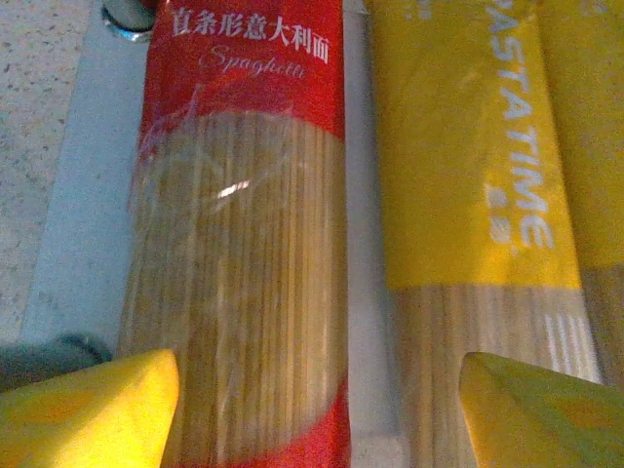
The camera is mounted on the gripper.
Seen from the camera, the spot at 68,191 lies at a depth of 15 cm.
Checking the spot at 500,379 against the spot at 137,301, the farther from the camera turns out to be the spot at 137,301.
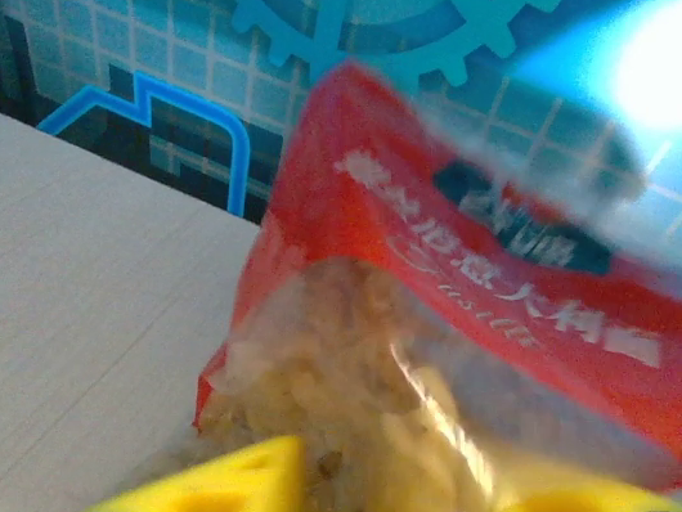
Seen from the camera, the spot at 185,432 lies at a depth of 17 cm.
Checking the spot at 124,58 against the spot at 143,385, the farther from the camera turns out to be the spot at 124,58.
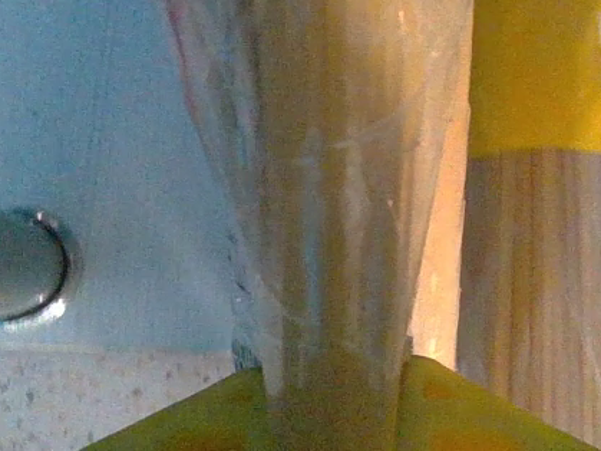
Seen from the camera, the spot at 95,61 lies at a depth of 16 cm.
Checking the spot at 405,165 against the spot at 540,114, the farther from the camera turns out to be the spot at 540,114.
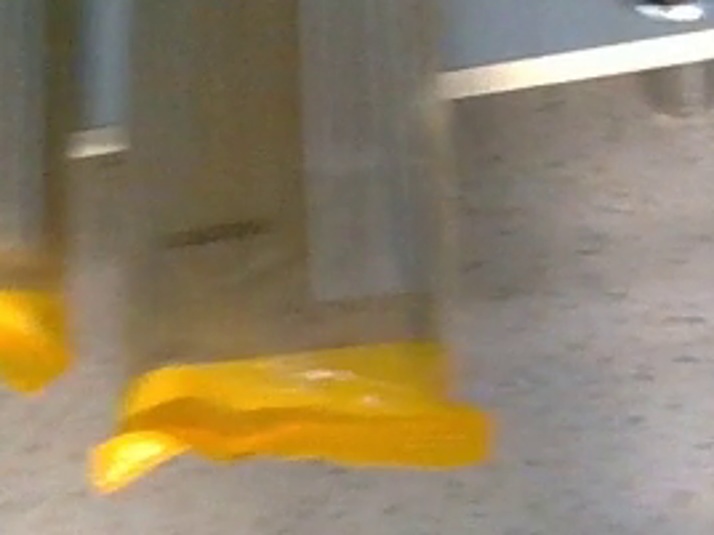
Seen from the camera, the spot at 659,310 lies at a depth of 30 cm.
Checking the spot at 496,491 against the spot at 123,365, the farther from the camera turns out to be the spot at 496,491.
